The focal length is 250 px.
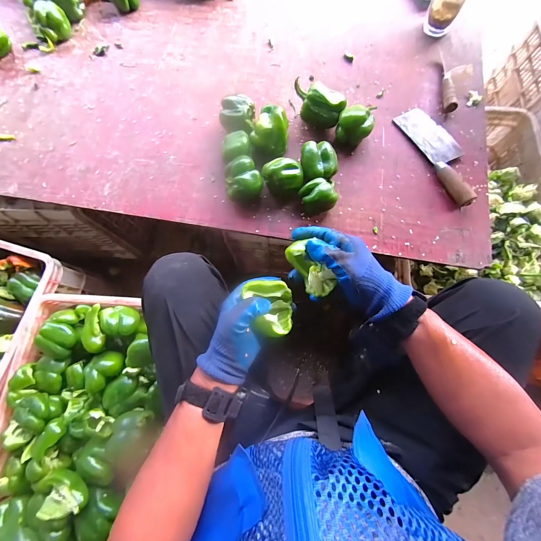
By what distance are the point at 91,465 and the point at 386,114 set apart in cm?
90.8

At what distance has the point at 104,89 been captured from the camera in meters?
0.615

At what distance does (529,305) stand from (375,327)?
19.7 centimetres

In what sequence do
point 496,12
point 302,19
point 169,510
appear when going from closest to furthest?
point 169,510, point 302,19, point 496,12

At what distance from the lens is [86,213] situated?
575 mm

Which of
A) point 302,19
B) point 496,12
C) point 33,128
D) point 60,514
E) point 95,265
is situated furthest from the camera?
point 496,12

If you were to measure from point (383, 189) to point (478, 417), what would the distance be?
40.2 centimetres

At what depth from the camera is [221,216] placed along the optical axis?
510 millimetres

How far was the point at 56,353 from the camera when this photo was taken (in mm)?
504

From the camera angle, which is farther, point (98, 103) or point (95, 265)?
point (95, 265)

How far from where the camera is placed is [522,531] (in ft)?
0.749

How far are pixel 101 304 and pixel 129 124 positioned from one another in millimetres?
411

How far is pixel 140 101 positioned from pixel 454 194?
721mm

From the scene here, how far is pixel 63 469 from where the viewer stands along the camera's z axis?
0.462m

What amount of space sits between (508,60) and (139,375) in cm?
138.4

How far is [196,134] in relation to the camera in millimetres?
571

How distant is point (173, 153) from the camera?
1.832 ft

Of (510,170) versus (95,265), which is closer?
(510,170)

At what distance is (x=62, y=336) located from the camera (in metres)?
0.506

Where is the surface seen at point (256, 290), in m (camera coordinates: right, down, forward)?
(-0.019, 0.028, 0.362)

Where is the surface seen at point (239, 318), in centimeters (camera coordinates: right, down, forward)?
(-3.9, 6.0, 31.4)

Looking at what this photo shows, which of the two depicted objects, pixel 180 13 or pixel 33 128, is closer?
pixel 33 128

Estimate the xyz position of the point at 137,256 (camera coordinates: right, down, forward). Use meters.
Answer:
(-0.418, -0.045, 0.803)
